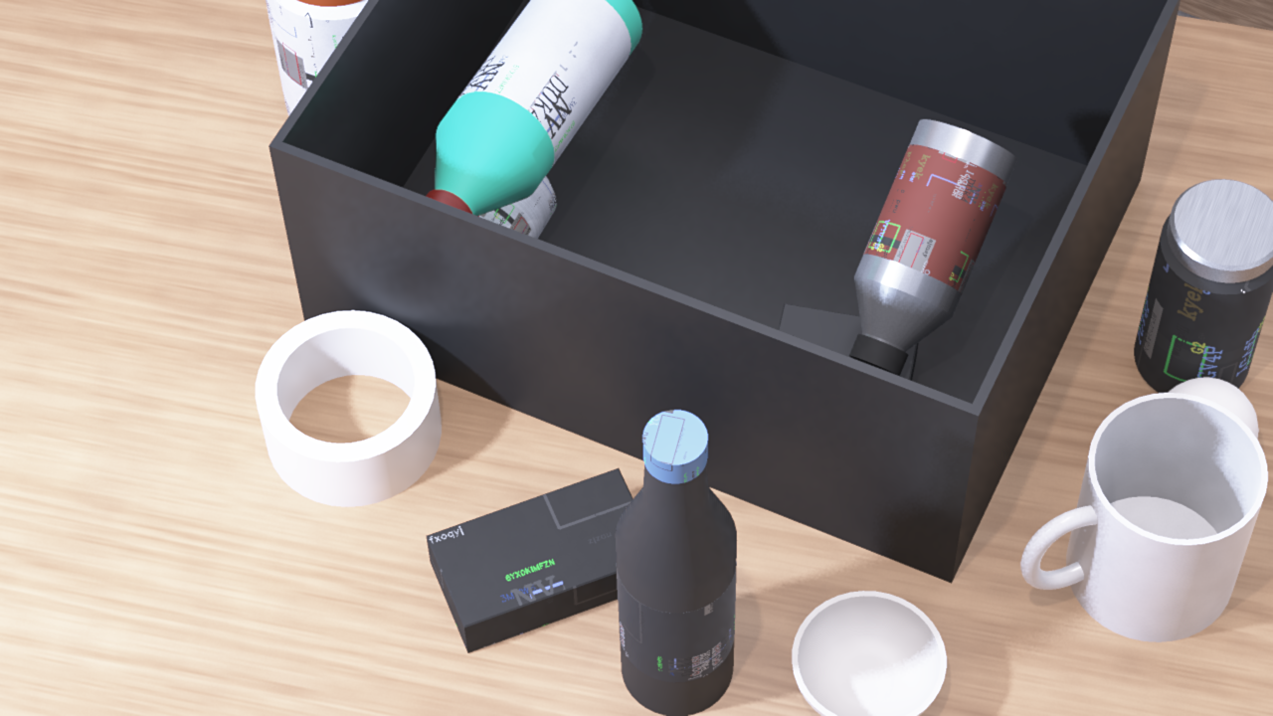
- Find the distance between the bowl @ (868, 656) and the surface at (282, 544). Use meters. Return JSON.
- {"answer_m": 0.33}
- Depth to the surface at (880, 669), please. Use meters. Return JSON.
- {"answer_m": 1.49}
- Who is nearer to the camera, the surface at (981, 15) or the bottle @ (676, 575)? Return JSON.
- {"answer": "bottle @ (676, 575)"}
- Give me the depth of the mug @ (1164, 492). Use meters. Return JSON.
- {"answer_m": 1.54}
